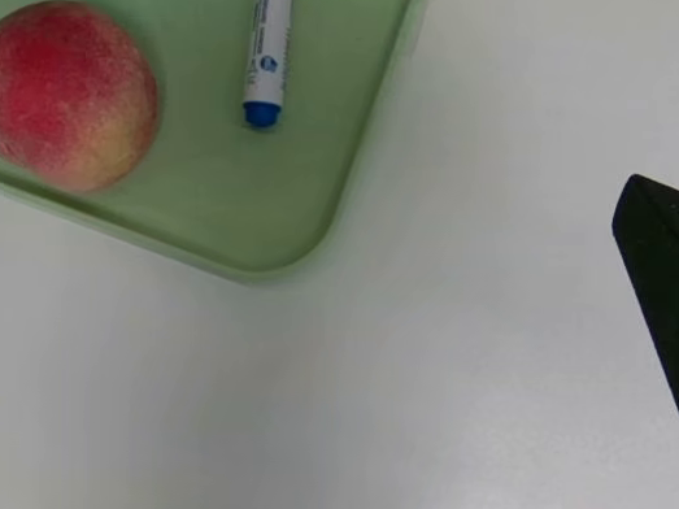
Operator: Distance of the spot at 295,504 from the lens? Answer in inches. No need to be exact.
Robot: 13
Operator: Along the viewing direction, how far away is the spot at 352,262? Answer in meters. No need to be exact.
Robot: 0.35
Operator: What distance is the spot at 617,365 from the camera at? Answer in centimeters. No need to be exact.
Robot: 34
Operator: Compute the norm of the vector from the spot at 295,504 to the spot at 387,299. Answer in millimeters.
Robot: 90
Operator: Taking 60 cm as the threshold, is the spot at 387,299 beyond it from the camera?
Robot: No
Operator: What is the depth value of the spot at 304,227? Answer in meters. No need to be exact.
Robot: 0.35
